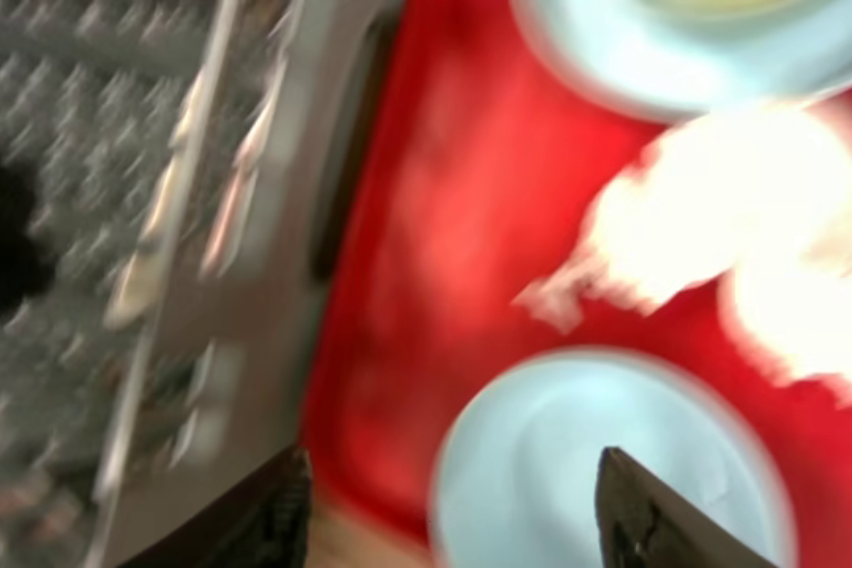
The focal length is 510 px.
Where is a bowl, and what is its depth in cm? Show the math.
Pixel: (581, 401)
Opposite edges: (439, 459), (769, 459)
Size in pixels = 769 - 439 = 330 px
True size ≈ 13.1 cm
Distance from the camera = focal length · true size / size in pixels = 510 · 13.1 / 330 = 20.2 cm
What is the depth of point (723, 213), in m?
0.187
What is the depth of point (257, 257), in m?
0.241
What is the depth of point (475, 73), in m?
0.264
